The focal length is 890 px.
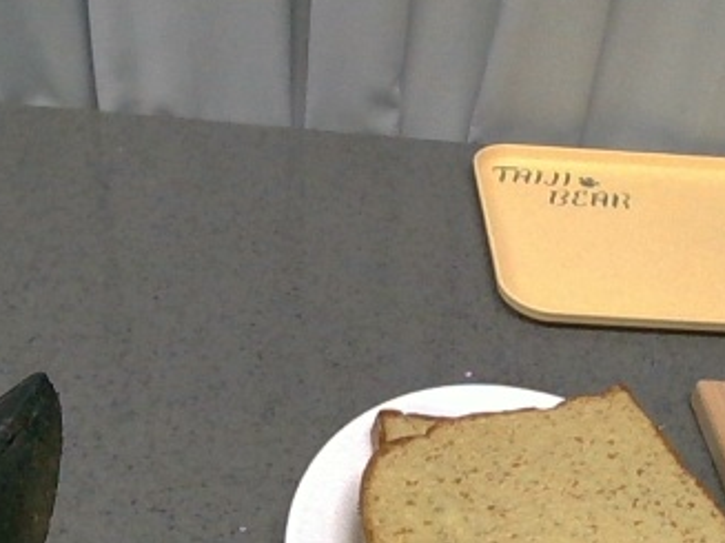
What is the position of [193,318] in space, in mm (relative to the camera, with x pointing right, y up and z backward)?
(-104, -29, -547)

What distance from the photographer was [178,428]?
0.468m

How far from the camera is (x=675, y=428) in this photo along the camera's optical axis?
49.7 cm

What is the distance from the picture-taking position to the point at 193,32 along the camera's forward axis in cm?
73.4

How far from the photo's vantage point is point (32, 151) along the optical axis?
2.335ft

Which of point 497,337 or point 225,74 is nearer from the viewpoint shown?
point 497,337

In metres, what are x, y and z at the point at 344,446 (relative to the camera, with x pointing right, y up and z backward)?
(-0.009, -0.082, -0.421)

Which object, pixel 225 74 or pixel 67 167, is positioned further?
pixel 225 74

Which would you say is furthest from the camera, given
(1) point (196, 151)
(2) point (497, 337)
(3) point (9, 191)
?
(1) point (196, 151)

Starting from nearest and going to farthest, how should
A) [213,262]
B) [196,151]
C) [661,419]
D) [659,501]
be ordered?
[659,501]
[661,419]
[213,262]
[196,151]

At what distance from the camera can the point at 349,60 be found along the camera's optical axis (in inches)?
28.91

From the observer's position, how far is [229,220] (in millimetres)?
647

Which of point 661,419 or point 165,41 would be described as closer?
point 661,419

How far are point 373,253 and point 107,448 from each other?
9.58 inches

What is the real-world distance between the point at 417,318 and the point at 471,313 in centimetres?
3.5

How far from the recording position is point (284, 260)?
60.8cm

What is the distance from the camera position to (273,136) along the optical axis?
76.3 cm

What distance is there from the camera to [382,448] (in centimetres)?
38.9

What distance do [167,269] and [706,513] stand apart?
14.53 inches

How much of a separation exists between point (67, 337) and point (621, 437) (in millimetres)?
320

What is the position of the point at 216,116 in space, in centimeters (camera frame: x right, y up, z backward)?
(-13.0, 13.8, -78.0)

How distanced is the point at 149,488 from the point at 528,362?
23.3 centimetres

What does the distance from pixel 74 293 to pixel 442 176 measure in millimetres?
313
